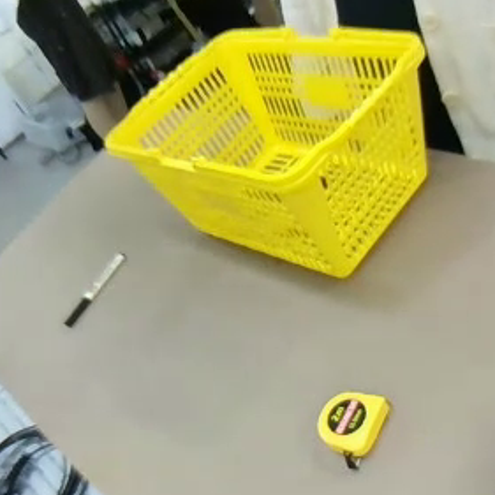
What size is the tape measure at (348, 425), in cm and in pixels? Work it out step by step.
Actual size: about 6.2 cm
Edge pixels: (333, 450), (370, 394)
Size in the image = sqrt((370 - 333)^2 + (450 - 394)^2) = 67 px
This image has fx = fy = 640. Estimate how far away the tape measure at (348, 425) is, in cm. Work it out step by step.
Depth = focal length * actual size / size in the image = 640 * 6.2 / 67 = 59.2 cm
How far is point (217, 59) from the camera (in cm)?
81.1
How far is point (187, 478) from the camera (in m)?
0.707
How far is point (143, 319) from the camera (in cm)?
92.8
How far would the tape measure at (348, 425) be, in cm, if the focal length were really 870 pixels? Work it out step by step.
Depth = focal length * actual size / size in the image = 870 * 6.2 / 67 = 80.5 cm
